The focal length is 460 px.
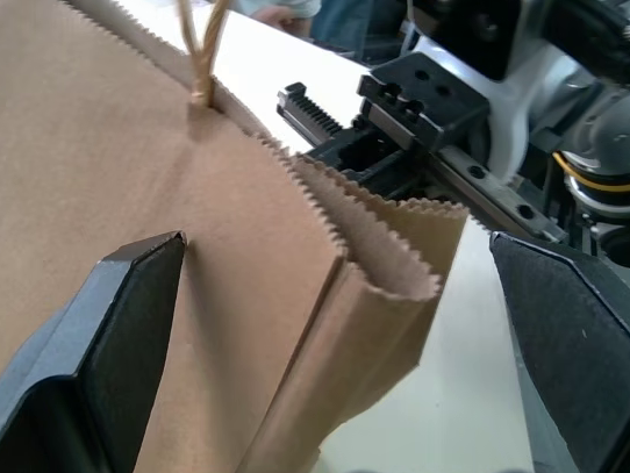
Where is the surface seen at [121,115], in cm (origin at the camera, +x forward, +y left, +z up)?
(11.2, 4.9, 3.0)

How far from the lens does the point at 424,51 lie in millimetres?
162

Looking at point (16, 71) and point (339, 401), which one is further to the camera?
point (16, 71)

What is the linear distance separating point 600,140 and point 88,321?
27.6 cm

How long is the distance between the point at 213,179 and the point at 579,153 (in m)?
0.239

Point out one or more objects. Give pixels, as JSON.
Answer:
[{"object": "bag", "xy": [374, 270]}]

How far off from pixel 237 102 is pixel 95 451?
7.6 cm

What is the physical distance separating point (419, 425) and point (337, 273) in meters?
0.165

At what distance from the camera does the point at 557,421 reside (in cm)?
7.8

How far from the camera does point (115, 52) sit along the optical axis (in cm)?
11.3

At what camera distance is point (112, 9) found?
0.114 metres

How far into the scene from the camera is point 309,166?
98mm

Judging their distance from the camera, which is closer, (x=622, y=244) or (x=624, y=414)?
(x=624, y=414)

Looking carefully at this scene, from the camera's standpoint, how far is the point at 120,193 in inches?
4.35

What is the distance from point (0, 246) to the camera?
0.375 ft

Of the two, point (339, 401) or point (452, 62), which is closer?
point (339, 401)

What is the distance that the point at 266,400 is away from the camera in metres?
0.087

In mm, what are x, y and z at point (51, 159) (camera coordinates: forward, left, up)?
(115, 68, 20)
